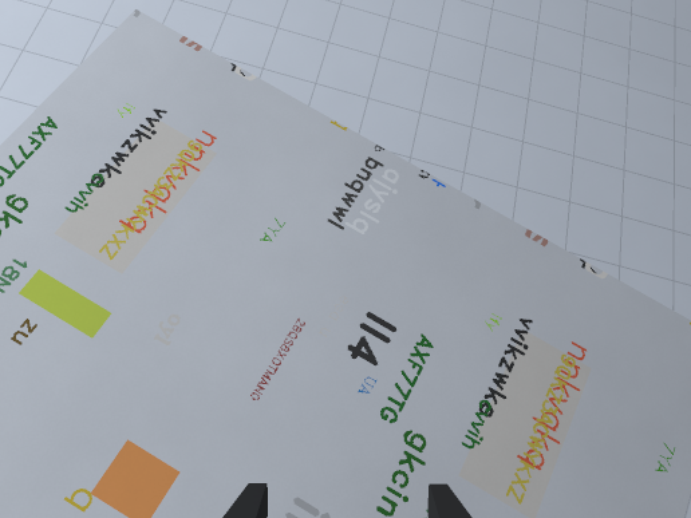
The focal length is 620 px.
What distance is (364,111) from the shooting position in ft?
0.897

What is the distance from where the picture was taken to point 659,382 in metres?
0.246

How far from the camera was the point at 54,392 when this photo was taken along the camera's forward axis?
214 millimetres

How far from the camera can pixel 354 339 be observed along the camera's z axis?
0.772ft

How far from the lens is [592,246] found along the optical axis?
26.5 cm

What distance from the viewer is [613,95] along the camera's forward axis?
0.974 ft

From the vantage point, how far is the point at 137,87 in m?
0.261

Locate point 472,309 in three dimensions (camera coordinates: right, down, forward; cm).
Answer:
(5.1, 2.0, 24.6)

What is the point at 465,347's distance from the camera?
240 mm

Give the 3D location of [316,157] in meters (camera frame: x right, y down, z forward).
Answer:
(-0.012, -0.044, 0.261)

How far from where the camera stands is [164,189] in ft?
0.808
